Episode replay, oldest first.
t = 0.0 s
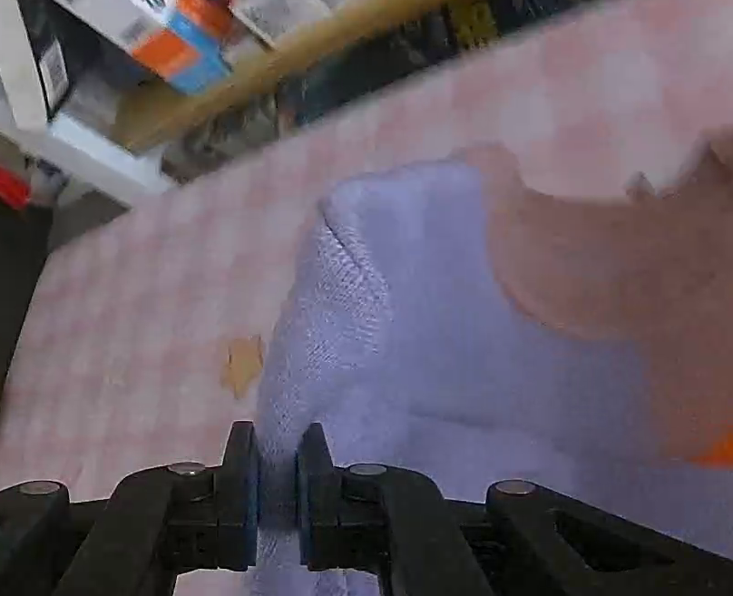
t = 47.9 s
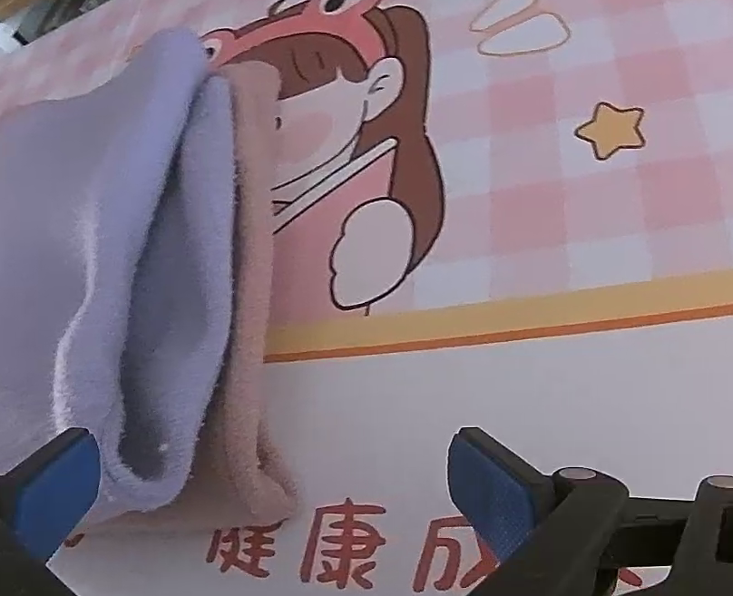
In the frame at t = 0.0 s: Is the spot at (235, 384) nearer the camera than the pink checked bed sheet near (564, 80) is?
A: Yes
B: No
B: No

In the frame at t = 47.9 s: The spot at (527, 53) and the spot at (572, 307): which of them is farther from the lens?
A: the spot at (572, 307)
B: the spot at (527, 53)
B: the spot at (527, 53)

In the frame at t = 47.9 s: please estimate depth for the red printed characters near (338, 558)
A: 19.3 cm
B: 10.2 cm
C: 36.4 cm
A: 19.3 cm

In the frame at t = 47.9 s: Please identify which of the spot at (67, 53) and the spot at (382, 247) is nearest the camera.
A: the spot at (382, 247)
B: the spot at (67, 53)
A: the spot at (382, 247)

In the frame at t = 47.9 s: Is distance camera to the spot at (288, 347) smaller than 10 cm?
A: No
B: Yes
A: No

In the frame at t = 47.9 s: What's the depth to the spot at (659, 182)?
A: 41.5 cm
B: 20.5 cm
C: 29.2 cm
B: 20.5 cm

